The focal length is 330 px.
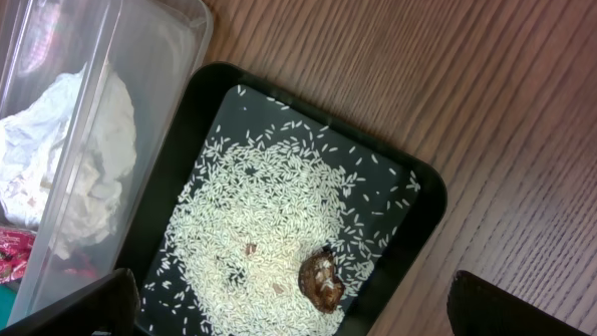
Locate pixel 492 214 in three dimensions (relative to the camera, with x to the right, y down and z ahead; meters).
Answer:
(0.136, 0.032, 0.230)

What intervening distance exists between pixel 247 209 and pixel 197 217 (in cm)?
4.7

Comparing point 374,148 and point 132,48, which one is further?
point 132,48

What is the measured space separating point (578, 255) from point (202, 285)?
0.284 m

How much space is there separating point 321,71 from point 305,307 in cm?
18.7

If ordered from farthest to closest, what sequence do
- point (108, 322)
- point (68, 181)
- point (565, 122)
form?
point (68, 181), point (565, 122), point (108, 322)

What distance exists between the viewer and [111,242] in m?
0.284

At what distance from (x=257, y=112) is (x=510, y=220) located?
0.198 meters

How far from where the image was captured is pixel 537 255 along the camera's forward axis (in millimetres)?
227

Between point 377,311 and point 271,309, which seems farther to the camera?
point 271,309

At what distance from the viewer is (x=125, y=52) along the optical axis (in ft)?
0.861

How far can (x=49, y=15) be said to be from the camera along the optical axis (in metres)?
0.282

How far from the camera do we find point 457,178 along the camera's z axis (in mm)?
232

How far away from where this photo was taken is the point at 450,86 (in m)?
0.226

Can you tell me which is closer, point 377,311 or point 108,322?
point 108,322

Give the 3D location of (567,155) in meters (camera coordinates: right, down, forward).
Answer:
(0.177, -0.008, 0.217)

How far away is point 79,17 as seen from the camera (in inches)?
10.89

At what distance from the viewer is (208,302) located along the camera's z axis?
284mm

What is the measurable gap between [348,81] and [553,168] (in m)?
0.149

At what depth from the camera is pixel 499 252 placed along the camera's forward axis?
0.761 ft

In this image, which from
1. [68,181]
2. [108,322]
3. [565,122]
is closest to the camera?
[108,322]

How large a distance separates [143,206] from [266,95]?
0.434 ft

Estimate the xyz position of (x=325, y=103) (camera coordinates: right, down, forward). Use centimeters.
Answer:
(2.0, -4.8, 24.4)
